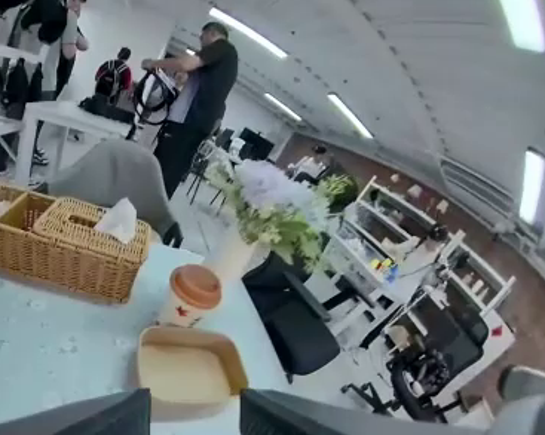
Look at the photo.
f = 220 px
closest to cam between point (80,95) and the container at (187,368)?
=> The container at (187,368)
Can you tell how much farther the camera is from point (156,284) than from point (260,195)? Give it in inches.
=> 4.0 in
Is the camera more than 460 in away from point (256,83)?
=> Nope
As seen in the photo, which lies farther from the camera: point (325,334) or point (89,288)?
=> Point (325,334)
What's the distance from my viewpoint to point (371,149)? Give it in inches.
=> 222.2 in
